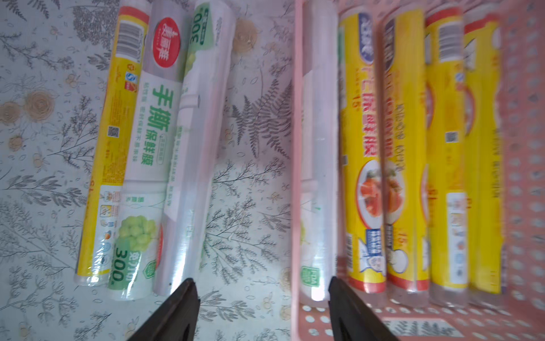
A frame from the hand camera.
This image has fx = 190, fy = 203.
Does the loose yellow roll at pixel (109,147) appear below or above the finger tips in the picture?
Above
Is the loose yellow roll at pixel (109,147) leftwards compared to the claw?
Yes
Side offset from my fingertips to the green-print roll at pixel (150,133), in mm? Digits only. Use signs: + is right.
-125
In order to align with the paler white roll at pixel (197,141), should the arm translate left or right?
left
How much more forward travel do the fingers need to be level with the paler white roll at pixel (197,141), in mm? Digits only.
139
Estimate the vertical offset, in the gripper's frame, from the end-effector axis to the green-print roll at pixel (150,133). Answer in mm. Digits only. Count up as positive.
33
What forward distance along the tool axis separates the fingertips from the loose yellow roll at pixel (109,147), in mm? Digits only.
140
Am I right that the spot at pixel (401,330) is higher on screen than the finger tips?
No
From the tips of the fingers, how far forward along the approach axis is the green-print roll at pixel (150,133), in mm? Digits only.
139
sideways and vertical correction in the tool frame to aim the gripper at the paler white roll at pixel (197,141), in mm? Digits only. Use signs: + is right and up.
-76, 24
